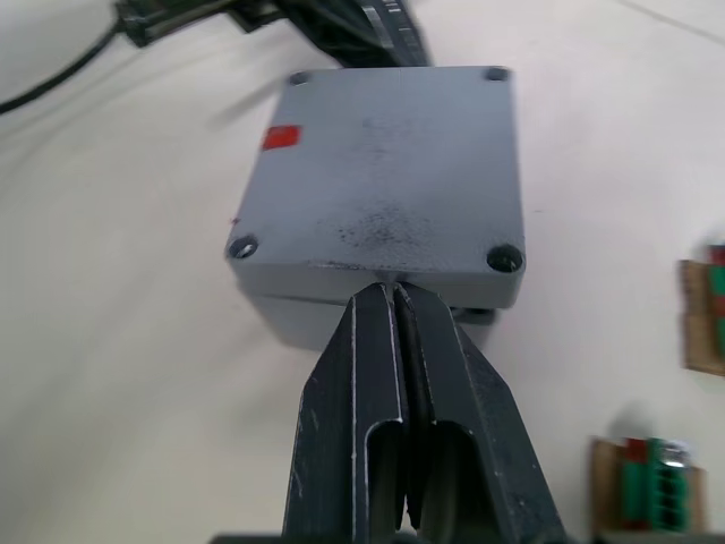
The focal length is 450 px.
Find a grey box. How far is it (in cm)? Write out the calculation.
Position in the image: (393, 187)
Endpoints: (248, 187), (519, 187)
Span in the image = 519 − 248 = 271 px
True span ≈ 7.0 cm
Depth = focal length × true span ÷ span in the image = 450 × 7.0 ÷ 271 = 11.6 cm
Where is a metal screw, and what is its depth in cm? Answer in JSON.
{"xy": [242, 248], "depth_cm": 10.8}
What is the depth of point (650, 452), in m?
0.119
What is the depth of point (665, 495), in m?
0.112
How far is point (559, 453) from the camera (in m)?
0.132
